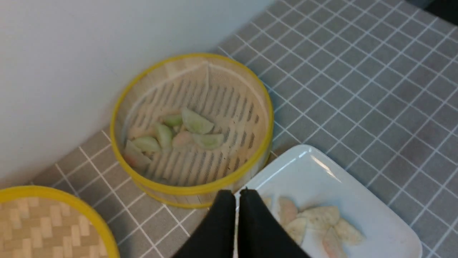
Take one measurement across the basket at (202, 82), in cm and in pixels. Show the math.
Actual size ~ 25.3 cm
Edges: (132, 179), (255, 76)
Size in pixels = sqrt((255 - 132)**2 + (179 - 76)**2) = 160 px
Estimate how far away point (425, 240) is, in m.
0.46
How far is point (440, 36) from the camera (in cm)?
68.9
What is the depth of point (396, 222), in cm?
46.4
